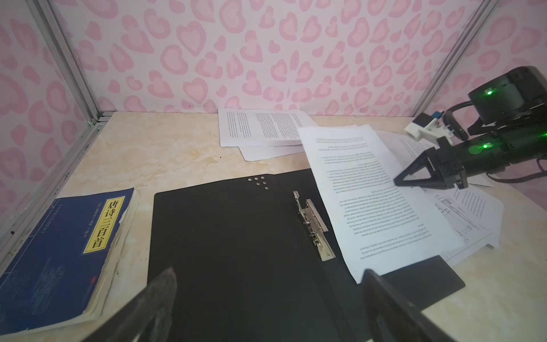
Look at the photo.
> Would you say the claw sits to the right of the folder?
Yes
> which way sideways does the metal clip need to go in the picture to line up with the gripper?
Left
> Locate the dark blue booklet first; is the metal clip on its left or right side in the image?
Right
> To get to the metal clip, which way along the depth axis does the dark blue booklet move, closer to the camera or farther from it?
Farther
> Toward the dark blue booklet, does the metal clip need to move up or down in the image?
Down
